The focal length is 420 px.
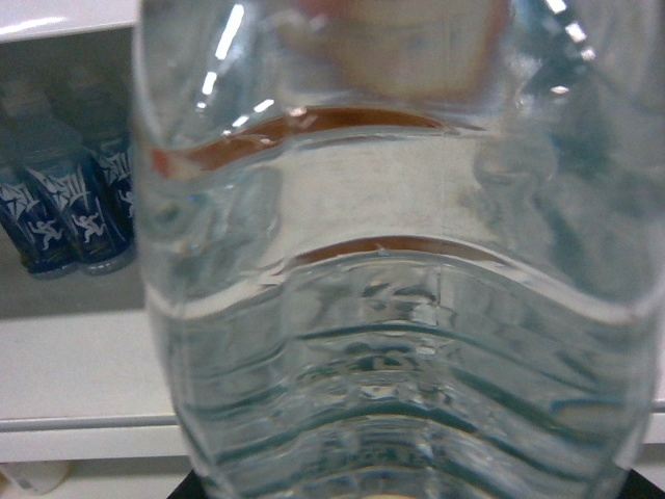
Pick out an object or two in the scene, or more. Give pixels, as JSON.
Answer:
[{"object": "clear ribbed water bottle", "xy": [395, 260]}]

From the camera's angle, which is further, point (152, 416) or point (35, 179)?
point (35, 179)

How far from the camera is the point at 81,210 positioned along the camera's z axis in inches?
18.65

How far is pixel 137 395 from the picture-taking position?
1.151ft

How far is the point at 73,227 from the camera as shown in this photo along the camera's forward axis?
481 millimetres

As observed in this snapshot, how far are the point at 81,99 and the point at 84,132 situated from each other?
3.5cm

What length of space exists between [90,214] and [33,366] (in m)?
0.176

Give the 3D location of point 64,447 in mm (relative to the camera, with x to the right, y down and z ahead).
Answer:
(-229, 157, 342)

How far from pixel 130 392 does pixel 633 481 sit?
37.3 centimetres

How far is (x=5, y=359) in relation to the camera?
412 mm

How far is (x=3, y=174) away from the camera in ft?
1.505

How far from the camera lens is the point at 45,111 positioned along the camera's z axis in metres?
0.436

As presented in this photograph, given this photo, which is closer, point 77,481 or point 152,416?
point 152,416

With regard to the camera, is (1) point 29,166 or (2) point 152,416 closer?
(2) point 152,416

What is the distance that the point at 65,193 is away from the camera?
0.460m

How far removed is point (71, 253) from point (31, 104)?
179 mm

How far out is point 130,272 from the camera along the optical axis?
519 millimetres

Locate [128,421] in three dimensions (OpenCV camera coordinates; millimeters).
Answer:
(-173, 132, 335)
